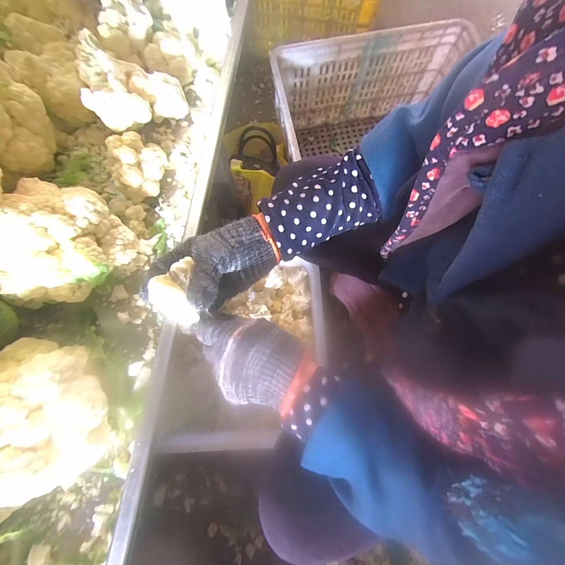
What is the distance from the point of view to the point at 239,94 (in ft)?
3.39

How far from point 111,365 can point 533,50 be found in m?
0.50

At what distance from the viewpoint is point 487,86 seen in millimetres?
132

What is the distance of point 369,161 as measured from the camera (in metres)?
0.32

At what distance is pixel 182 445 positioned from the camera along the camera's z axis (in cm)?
50.7

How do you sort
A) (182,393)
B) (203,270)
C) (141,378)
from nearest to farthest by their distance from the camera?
(203,270) < (141,378) < (182,393)

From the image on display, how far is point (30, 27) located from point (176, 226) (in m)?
0.43

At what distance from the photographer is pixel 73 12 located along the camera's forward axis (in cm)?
53.2

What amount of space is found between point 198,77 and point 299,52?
36.2 cm

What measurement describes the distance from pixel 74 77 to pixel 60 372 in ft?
1.46

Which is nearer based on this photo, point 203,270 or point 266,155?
point 203,270

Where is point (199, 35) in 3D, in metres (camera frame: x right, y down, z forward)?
(-0.151, -0.448, 0.514)

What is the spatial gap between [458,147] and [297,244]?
0.19 m

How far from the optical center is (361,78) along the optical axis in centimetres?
85.4

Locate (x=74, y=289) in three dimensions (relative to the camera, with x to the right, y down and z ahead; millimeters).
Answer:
(-275, 10, 374)

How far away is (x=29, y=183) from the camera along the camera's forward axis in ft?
1.22

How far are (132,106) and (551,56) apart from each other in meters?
0.48

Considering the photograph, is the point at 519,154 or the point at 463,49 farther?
the point at 463,49

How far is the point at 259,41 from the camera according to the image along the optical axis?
40.28 inches

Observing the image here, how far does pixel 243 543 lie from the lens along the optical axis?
699 millimetres

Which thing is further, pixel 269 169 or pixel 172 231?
pixel 269 169

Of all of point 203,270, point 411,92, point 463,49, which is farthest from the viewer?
point 411,92

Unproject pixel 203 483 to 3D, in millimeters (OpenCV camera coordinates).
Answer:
(-204, 522, 733)
